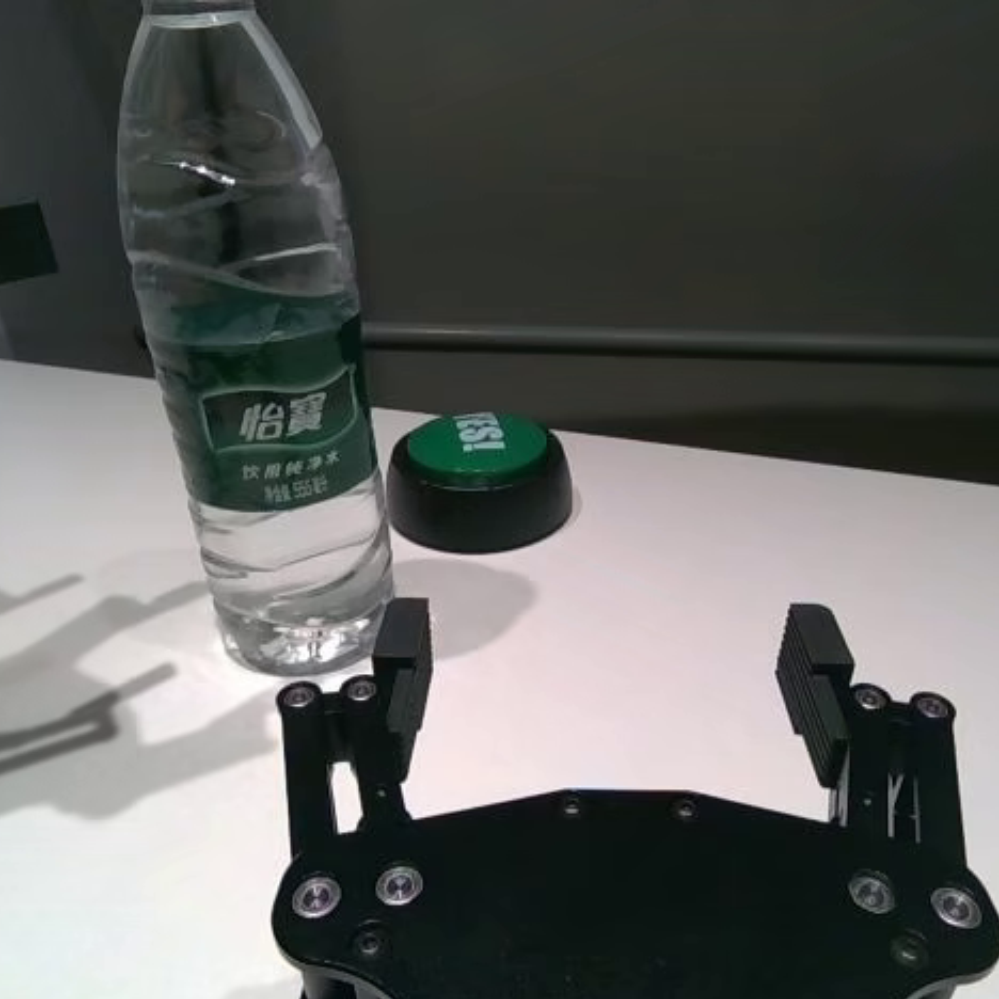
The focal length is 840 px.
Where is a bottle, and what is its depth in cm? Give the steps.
Position in the image: (231, 197)
Opposite edges: (151, 353), (356, 310)
Span in pixels = √((356 - 151)² + (353 - 310)²) = 209 px
Real span ≈ 5.6 cm
Distance from the camera = focal length · real span / span in pixels = 840 · 5.6 / 209 = 22.5 cm
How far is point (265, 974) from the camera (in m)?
0.196
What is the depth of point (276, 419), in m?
0.234
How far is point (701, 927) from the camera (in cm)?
9.5
